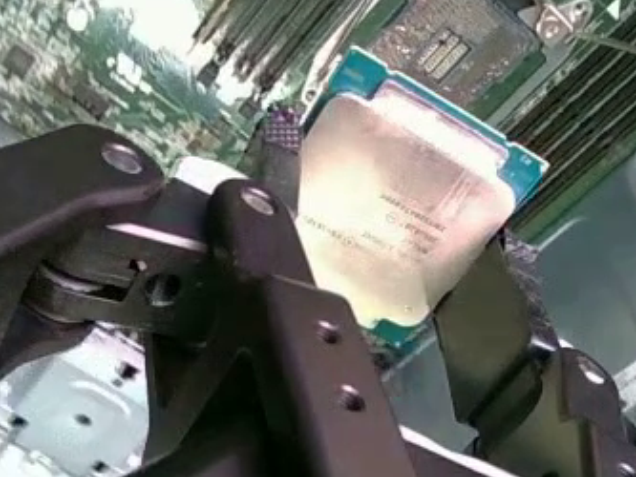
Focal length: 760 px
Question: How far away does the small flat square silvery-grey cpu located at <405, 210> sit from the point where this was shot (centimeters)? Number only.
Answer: 14.6

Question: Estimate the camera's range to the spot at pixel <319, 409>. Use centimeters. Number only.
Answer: 7.3

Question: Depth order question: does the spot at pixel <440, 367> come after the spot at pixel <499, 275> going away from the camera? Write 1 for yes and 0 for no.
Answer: 1

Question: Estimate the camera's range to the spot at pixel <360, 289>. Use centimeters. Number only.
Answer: 15.6

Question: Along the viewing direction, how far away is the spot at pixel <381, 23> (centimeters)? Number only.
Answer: 29.7

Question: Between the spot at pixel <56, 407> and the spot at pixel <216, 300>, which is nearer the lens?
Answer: spot at pixel <216, 300>

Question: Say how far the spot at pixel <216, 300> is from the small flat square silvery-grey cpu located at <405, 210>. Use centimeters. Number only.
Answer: 5.8

